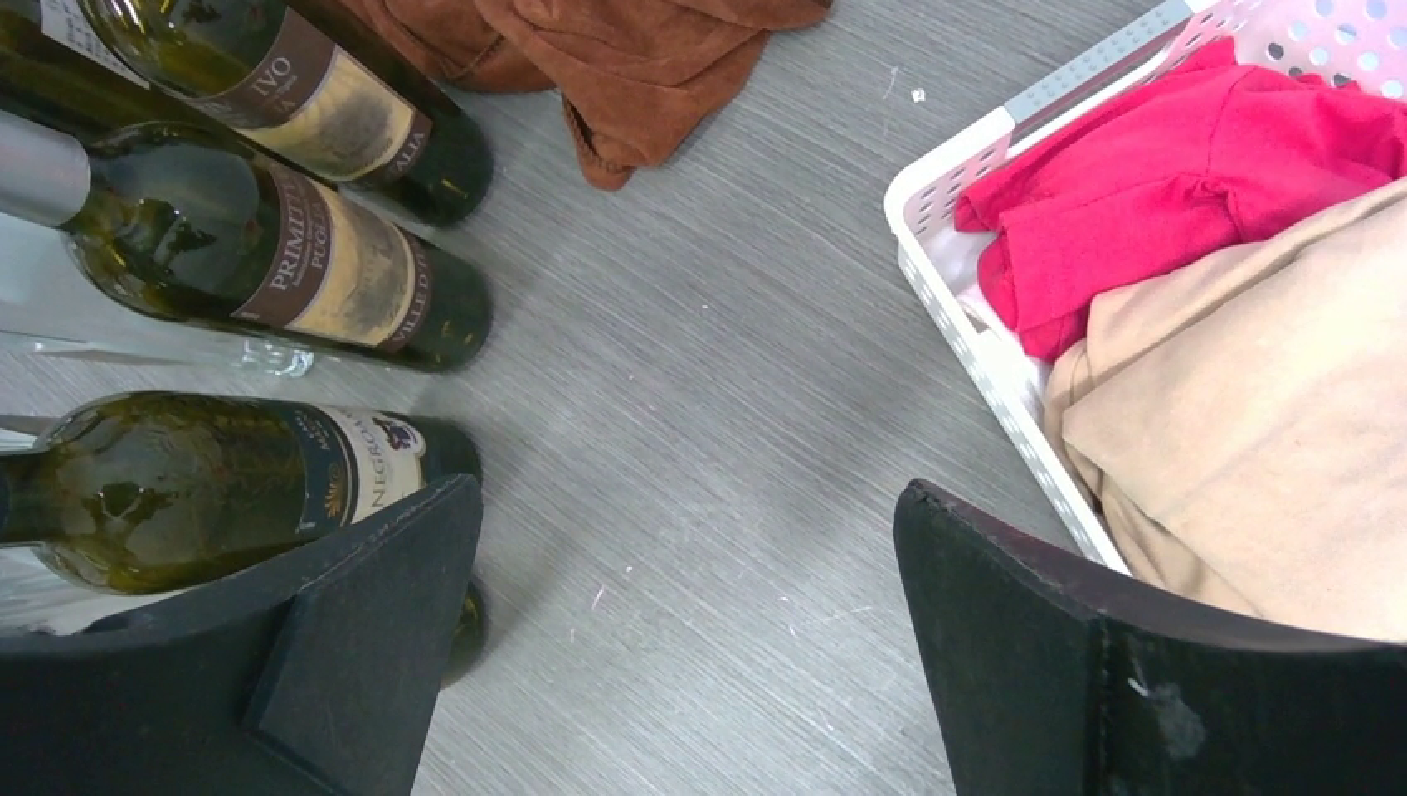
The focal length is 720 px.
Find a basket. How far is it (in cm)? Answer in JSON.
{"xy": [1331, 37], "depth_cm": 29.3}
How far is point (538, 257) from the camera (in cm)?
43.0
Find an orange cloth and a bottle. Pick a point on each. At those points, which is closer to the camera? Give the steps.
Orange cloth: at (647, 62), depth ≈ 39.3 cm
Bottle: at (218, 241), depth ≈ 25.1 cm
Depths: 25.1 < 39.3
Closer: bottle
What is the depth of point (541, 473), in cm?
42.0
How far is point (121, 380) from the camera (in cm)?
49.1
